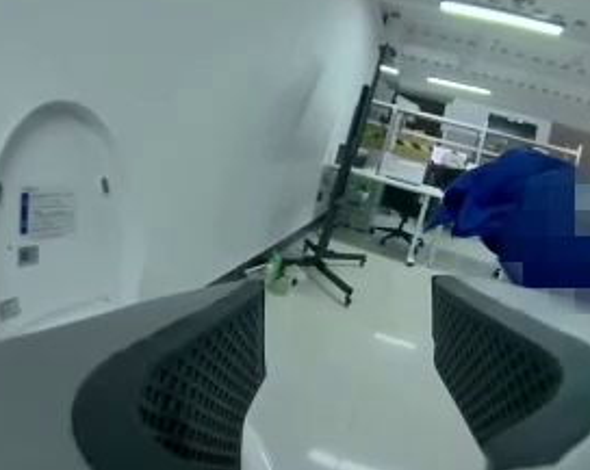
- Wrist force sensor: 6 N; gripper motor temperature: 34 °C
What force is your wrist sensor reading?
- 6 N
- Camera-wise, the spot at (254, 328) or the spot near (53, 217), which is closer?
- The spot at (254, 328)
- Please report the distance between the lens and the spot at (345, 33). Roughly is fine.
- 8 ft
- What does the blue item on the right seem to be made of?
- It seems to be made of soft fabric.
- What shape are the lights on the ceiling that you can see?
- Long, straight strips
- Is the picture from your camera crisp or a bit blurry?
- A bit blurry
